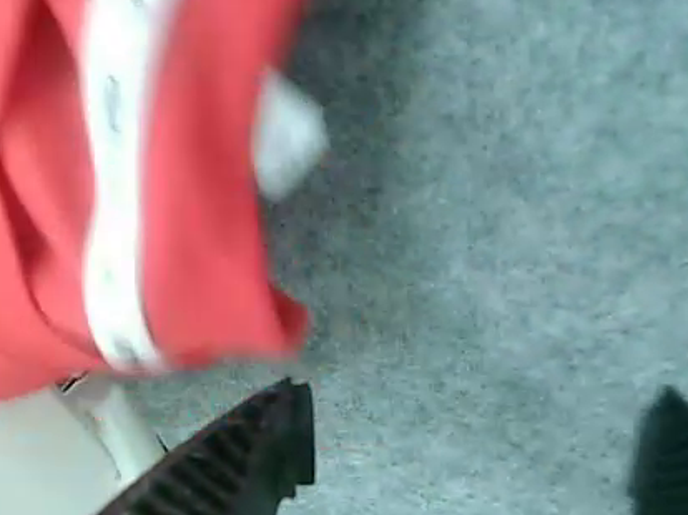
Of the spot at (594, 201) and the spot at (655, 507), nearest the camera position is the spot at (655, 507).
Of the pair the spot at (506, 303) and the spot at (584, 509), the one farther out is the spot at (584, 509).
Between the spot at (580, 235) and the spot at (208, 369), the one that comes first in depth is the spot at (580, 235).
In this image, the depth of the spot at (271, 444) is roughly 4.5 in.
